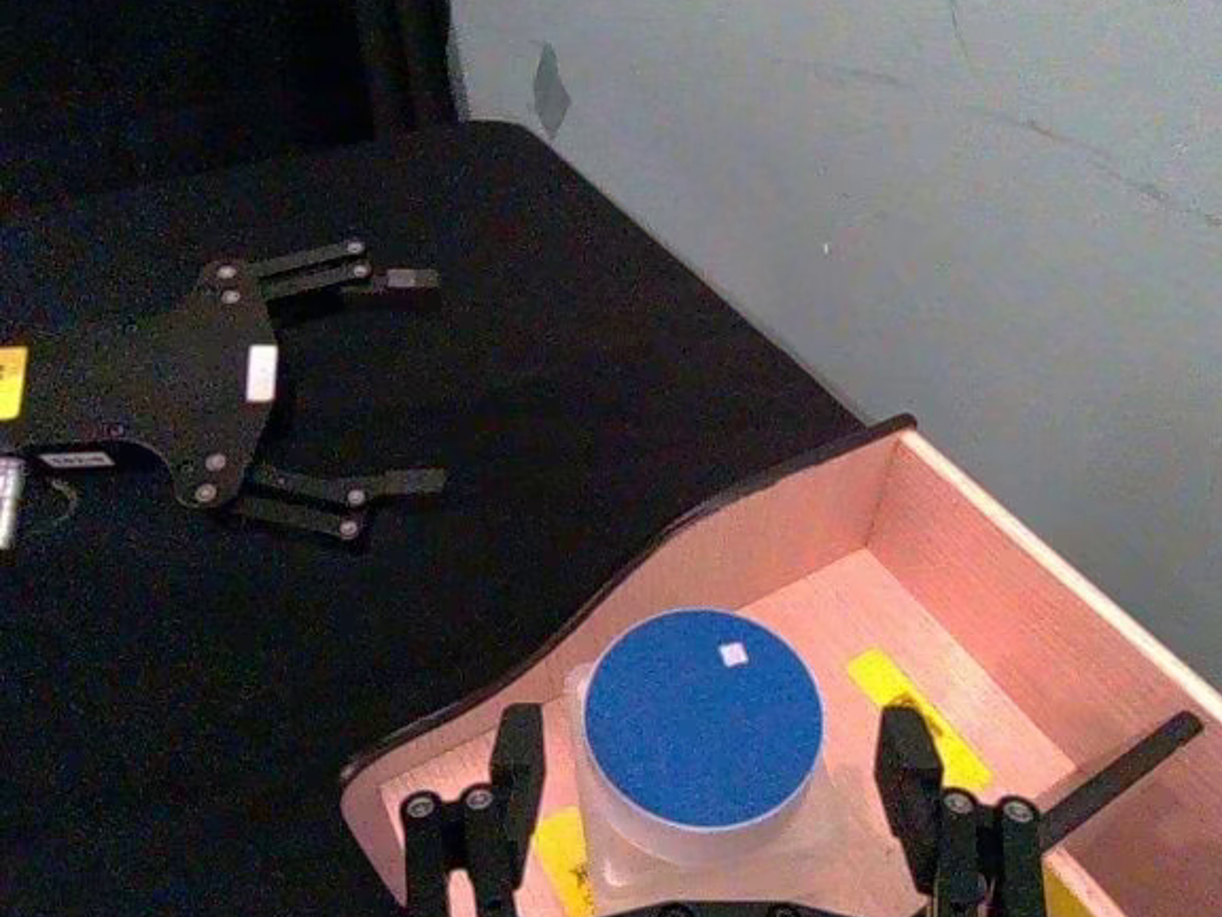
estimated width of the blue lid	2 in
